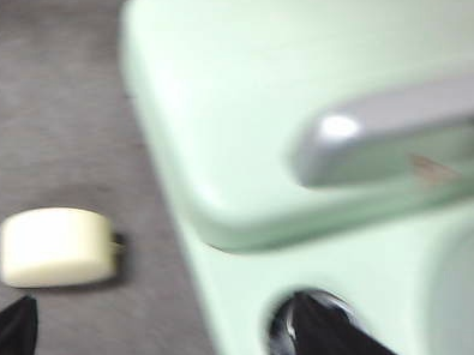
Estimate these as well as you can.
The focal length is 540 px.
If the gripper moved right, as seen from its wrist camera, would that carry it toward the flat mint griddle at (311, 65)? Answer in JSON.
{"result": "yes"}
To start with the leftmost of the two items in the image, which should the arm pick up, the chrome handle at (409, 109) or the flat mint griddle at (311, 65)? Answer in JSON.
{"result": "the flat mint griddle"}
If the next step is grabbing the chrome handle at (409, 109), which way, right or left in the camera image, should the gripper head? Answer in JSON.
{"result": "right"}
